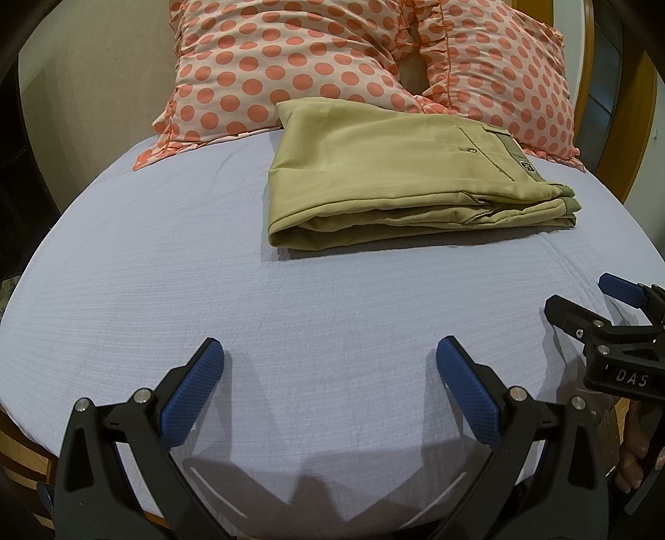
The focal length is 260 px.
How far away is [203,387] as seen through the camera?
8.5cm

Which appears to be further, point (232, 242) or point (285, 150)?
point (285, 150)

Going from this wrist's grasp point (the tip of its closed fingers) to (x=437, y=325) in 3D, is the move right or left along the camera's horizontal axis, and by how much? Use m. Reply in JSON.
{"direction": "right", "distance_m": 0.055}

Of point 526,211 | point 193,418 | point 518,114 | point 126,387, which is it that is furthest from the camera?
point 518,114

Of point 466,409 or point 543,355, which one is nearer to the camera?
point 466,409

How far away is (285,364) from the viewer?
0.11m

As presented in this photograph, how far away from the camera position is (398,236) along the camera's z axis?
16.6 centimetres

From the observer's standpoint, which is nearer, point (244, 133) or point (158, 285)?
point (158, 285)

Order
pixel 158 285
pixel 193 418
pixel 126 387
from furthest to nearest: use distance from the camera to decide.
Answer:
1. pixel 158 285
2. pixel 126 387
3. pixel 193 418

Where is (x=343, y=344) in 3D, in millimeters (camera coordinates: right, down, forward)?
(6, 34, 117)

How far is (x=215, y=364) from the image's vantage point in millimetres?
98

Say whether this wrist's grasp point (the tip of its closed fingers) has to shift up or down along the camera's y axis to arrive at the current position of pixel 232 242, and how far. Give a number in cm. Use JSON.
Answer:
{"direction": "up", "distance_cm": 5.5}

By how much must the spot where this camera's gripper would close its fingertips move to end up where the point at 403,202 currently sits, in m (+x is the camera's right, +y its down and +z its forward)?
(0.043, -0.076, 0.013)

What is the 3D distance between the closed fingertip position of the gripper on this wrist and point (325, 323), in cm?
1.1

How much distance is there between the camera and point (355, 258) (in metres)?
0.15

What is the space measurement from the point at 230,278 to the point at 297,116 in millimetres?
179

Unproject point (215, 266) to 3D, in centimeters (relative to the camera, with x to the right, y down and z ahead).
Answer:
(-7.4, -0.4, 14.9)

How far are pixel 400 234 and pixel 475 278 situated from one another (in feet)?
0.19

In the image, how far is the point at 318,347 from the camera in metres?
0.12

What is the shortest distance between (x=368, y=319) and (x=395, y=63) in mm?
514

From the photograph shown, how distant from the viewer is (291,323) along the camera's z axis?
0.12 meters

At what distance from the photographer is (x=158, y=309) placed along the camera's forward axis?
0.414 ft

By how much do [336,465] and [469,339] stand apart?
8.9 centimetres

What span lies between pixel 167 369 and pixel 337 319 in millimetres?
93

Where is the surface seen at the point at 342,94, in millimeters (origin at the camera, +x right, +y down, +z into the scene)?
(15, -261, 310)

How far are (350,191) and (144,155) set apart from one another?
38.2 centimetres

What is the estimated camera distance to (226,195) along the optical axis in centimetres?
20.4
